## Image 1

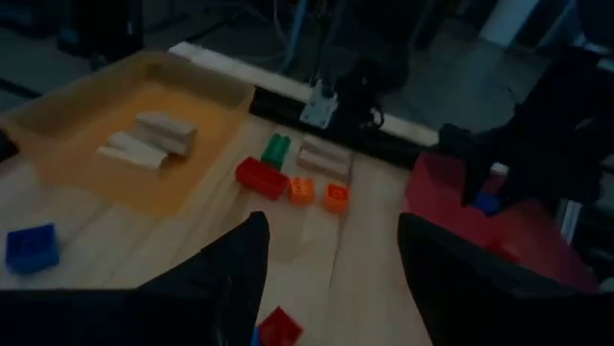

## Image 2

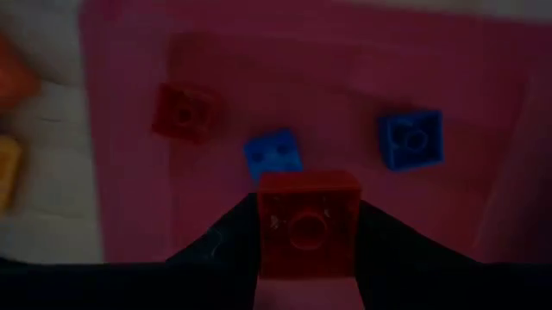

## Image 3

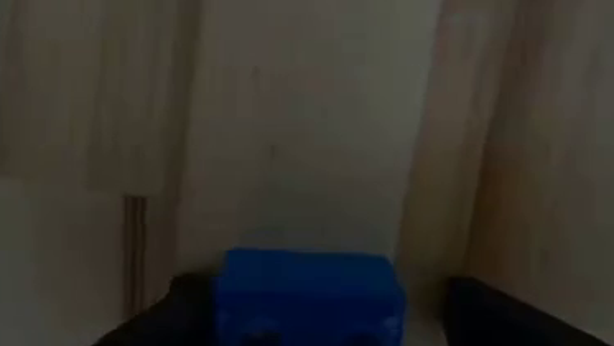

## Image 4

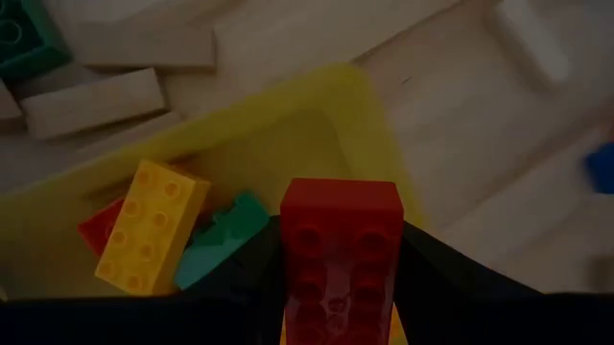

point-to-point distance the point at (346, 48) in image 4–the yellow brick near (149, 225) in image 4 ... 16.5 cm.
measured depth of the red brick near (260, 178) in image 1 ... 40.4 cm.
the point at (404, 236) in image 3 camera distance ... 9.4 cm.
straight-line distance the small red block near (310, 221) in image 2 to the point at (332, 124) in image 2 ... 11.3 cm.
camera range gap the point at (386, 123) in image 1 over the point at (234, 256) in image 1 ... 56.6 cm.
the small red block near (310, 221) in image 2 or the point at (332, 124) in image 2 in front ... The small red block near (310, 221) in image 2.
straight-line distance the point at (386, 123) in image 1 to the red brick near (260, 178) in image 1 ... 34.1 cm.
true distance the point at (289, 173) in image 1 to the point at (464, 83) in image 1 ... 376.9 cm.
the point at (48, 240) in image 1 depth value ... 27.0 cm.
